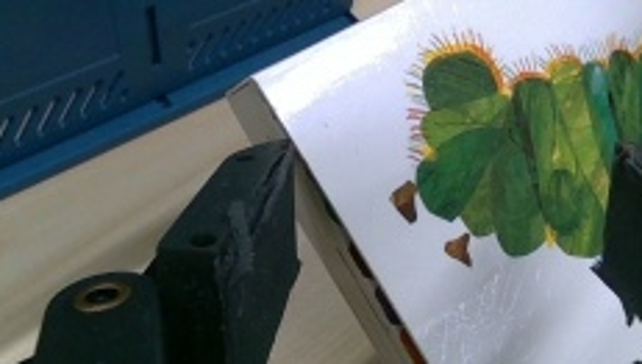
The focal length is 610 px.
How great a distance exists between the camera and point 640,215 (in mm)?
82

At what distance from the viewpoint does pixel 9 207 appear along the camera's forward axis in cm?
19.1

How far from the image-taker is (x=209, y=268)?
69 millimetres

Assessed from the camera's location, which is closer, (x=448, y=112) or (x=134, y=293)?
(x=134, y=293)

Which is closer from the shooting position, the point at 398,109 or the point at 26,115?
the point at 398,109

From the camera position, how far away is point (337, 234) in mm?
108

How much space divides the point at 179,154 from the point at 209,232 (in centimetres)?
14.0

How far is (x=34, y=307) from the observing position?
6.99 inches

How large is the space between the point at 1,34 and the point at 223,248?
115 millimetres

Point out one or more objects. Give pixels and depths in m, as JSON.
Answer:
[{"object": "book", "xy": [565, 31], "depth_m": 0.128}]

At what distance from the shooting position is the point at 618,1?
137 mm

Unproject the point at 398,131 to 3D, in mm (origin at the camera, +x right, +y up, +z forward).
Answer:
(14, 9, 109)

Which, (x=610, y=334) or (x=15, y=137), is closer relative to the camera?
(x=610, y=334)

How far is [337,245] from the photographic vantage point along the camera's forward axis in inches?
4.38

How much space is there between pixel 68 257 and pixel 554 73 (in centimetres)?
14.4

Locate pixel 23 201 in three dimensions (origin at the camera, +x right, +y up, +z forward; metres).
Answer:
(-0.087, -0.006, 0.193)

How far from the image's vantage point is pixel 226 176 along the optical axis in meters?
0.085

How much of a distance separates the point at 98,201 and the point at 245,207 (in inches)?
5.18
